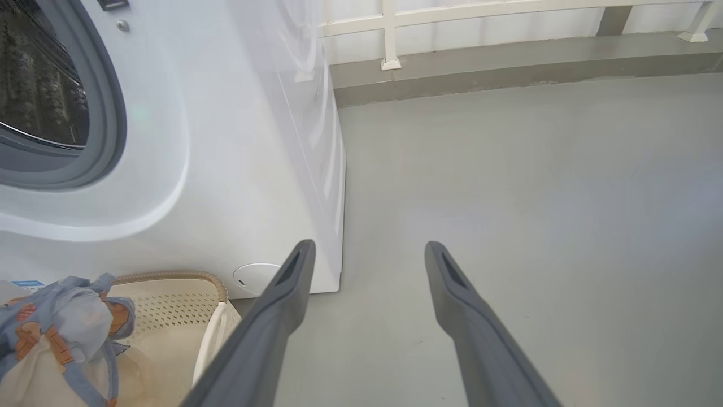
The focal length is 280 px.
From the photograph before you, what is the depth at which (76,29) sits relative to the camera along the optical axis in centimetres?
20.1

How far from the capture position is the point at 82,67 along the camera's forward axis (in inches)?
8.70

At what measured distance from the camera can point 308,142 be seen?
0.350m

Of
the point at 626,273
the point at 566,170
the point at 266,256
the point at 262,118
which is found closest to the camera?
the point at 262,118

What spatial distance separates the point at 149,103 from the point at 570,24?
1400 millimetres

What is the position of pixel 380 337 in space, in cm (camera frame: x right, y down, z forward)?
(2.9, 20.6, 43.1)

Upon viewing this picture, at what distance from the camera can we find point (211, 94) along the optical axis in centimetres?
22.7

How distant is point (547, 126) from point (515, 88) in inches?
9.98

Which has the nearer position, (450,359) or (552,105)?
(450,359)

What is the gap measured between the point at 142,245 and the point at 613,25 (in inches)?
64.05

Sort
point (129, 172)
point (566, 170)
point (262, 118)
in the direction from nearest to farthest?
point (262, 118)
point (129, 172)
point (566, 170)

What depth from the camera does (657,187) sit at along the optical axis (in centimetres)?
55.0

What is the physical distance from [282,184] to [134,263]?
29.6 centimetres

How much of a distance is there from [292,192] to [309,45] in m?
0.238

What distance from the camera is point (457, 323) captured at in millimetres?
73

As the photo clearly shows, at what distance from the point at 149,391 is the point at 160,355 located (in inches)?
2.38

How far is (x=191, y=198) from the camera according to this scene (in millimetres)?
310

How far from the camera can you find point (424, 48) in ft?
3.511

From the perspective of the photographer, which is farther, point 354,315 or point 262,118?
point 354,315

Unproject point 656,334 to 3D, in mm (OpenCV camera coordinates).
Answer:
(421, 185, 373)

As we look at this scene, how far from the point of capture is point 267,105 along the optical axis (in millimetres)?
237

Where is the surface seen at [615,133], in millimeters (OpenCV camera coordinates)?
(658, -186, 692)
